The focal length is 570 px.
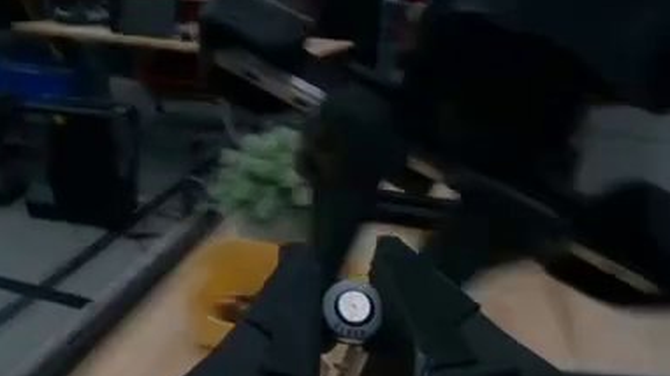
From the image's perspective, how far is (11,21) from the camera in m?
3.167

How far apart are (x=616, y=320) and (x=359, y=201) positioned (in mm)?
503

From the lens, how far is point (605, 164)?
3515mm

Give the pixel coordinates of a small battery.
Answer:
(354, 310)

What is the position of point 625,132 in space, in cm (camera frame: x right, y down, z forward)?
(200.2, -38.9, 420.9)

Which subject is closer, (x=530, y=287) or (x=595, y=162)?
(x=530, y=287)

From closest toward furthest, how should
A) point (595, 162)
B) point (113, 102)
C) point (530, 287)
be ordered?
point (530, 287) < point (113, 102) < point (595, 162)

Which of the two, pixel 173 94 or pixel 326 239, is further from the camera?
pixel 173 94

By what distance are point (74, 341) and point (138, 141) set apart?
7.087 ft

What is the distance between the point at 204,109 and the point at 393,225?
2962 mm

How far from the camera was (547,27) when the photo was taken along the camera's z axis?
0.140m

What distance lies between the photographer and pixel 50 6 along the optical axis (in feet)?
10.746

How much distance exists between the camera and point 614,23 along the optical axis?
0.138m

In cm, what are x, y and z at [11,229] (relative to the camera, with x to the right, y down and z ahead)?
(-140.5, 18.2, 232.5)

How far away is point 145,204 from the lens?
103.48 inches

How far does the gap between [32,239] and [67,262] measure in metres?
0.274

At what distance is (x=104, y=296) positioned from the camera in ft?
1.676

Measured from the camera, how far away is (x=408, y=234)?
0.722 m
